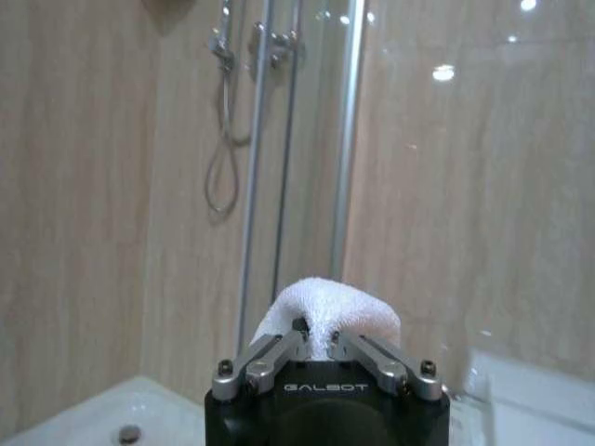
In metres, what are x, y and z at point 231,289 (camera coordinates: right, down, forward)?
(-0.238, 0.159, 1.035)

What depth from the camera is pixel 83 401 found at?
43.09 inches

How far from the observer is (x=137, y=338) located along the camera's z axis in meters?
1.245

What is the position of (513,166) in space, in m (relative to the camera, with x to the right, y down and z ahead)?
(0.521, -0.112, 0.729)

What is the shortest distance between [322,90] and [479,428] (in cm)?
73.1

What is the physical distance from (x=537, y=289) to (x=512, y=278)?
0.053m

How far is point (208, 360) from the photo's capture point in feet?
3.558

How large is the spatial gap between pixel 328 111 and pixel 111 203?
840 millimetres

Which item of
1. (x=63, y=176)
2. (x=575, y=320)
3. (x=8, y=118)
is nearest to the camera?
(x=575, y=320)

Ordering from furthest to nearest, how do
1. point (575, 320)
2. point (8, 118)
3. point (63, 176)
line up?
1. point (63, 176)
2. point (8, 118)
3. point (575, 320)

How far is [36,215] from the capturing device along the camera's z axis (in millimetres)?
917

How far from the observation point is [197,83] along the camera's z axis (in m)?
1.093

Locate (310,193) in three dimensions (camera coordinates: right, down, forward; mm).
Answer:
(29, -75, 883)

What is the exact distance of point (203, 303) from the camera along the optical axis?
1092 millimetres

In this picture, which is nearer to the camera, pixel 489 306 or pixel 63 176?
pixel 489 306

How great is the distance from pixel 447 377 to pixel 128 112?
126.1 cm

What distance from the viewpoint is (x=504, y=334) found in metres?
0.741

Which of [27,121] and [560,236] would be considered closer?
[560,236]

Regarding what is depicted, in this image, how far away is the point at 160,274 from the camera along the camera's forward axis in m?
1.184

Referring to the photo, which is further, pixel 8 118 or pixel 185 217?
pixel 185 217

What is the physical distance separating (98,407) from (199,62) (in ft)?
3.370

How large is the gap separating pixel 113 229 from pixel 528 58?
1353 millimetres

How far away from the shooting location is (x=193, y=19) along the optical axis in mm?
1101
